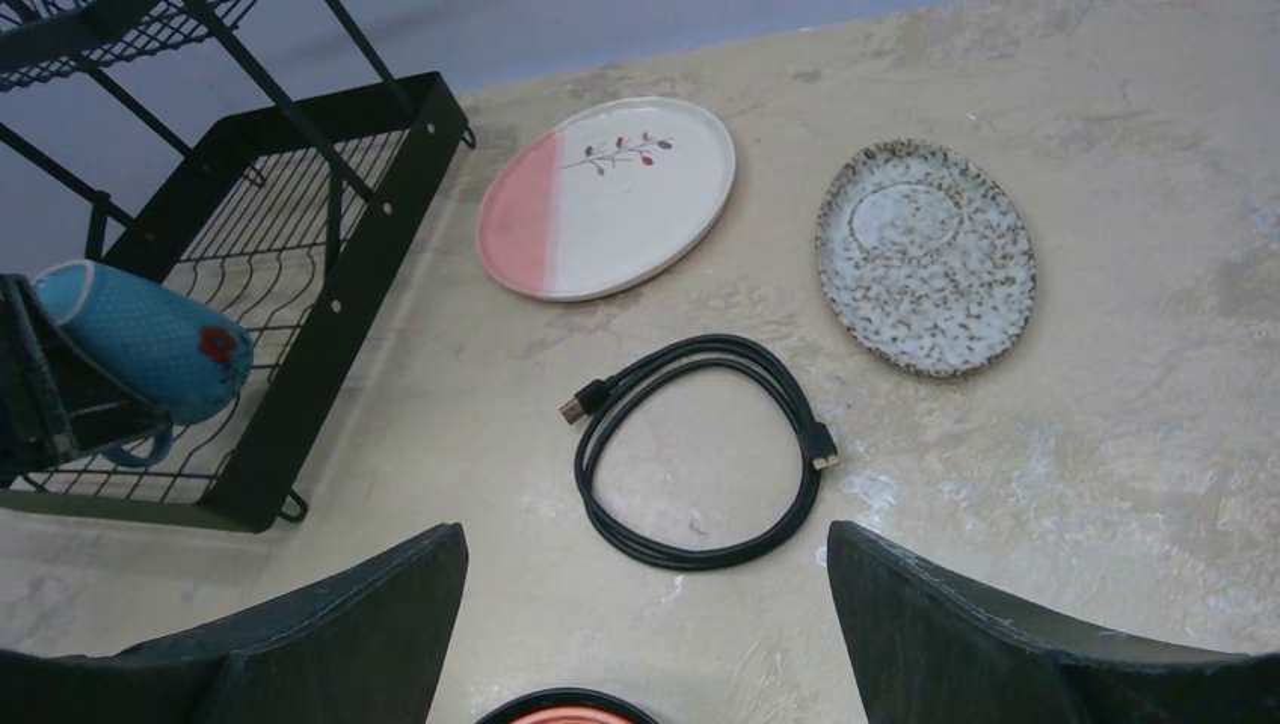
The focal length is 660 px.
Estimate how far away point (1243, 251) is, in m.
0.331
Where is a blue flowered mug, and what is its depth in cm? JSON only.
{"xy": [166, 346], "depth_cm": 39.7}
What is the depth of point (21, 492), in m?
0.428
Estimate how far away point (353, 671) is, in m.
0.089
